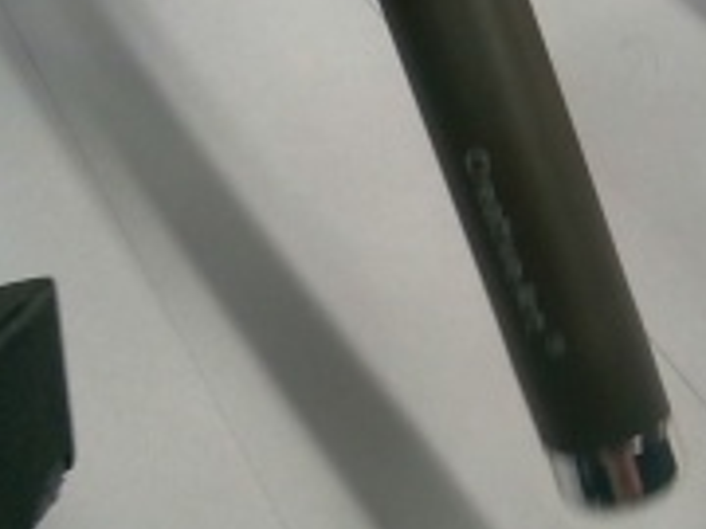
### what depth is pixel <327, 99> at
Roughly 0.232 meters.

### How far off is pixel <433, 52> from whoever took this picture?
Roughly 0.114 meters.

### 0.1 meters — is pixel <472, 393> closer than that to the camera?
No.

